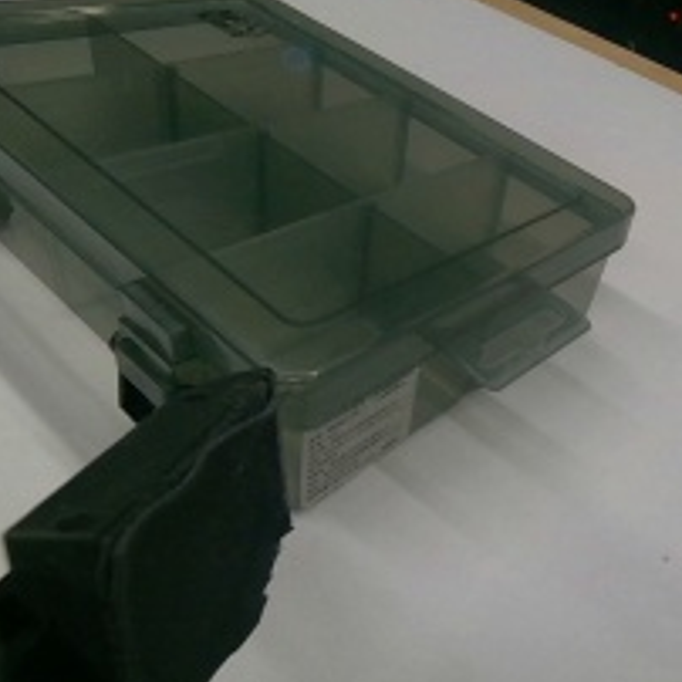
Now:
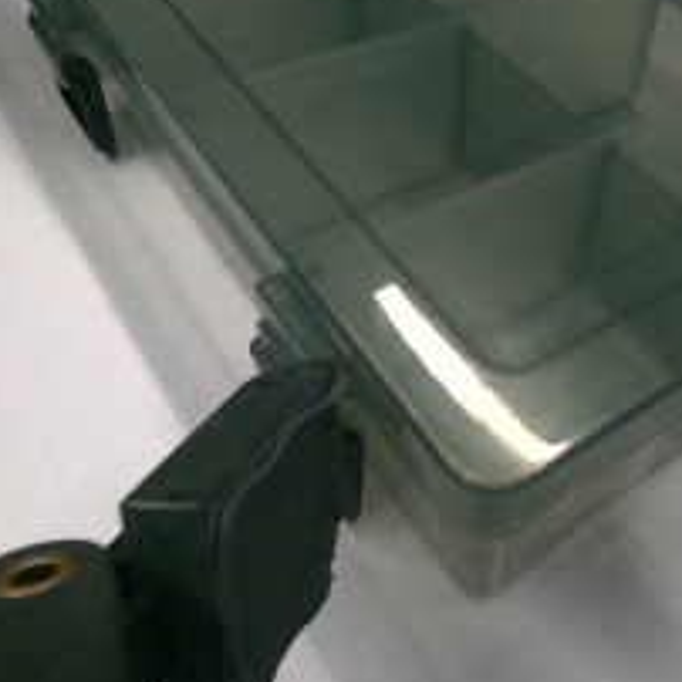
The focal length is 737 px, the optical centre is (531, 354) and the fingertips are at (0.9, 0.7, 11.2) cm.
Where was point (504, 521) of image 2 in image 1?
[304, 413]
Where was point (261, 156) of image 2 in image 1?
[117, 208]
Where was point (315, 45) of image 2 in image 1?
[143, 142]
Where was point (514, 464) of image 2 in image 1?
[308, 369]
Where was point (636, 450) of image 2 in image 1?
[398, 381]
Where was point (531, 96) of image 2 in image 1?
[315, 175]
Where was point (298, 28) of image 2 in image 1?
[127, 131]
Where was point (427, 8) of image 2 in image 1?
[231, 119]
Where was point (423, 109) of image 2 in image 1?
[233, 188]
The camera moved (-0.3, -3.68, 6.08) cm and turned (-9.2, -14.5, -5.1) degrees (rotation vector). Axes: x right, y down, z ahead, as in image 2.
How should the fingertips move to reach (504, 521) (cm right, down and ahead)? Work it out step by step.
Same point in image 1: (304, 413)
Lens distortion: small
Without the rotation = (304, 413) rotated by (9.2, 14.5, 5.1) degrees = (498, 282)
Shift in y = 282 − 521 = -239 px
Pixels from centre = 282 − 354 = -72 px
Depth = (focal length × move down − pixels from centre × move ahead) ÷ shift = (737 × (-3.68) − (-72) × 6.08) ÷ (-239) = (-2712.16 − (-437.76)) ÷ (-239) = -2274.4 ÷ (-239) = 9.5 cm
Right of the camera = (x − centre x) × depth ÷ focal length = (504 − 531) × 9.5 ÷ 737 = -0.3 cm
Down from the camera = (y − centre y) × depth ÷ focal length = (521 − 354) × 9.5 ÷ 737 = 2.2 cm
From the fingertips = (right, down, depth) − fingertips = (-0.3, 2.2, 9.5) − (0.9, 0.7, 11.2) = (-1.2, 1.5, -1.7) cm
Would closing now pinch that exact spot? yes
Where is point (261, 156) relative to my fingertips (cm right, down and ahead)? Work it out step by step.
Same point in image 1: (117, 208)
Lens distortion: small
Without the rotation = (117, 208) rotated by (9.2, 14.5, 5.1) degrees = (341, 74)
Shift in y = 74 − 156 = -82 px
Pixels from centre = 74 − 354 = -280 px
Depth = (focal length × move down − pixels from centre × move ahead) ÷ shift = (737 × (-3.68) − (-280) × 6.08) ÷ (-82) = (-2712.16 − (-1702.4)) ÷ (-82) = -1009.76 ÷ (-82) = 12.3 cm
Right of the camera = (x − centre x) × depth ÷ focal length = (261 − 531) × 12.3 ÷ 737 = -4.5 cm
Down from the camera = (y − centre y) × depth ÷ focal length = (156 − 354) × 12.3 ÷ 737 = -3.3 cm
From the fingertips = (right, down, depth) − fingertips = (-4.5, -3.3, 12.3) − (0.9, 0.7, 11.2) = (-5.4, -4.0, 1.1) cm
Would closing now pinch that exact spot? no
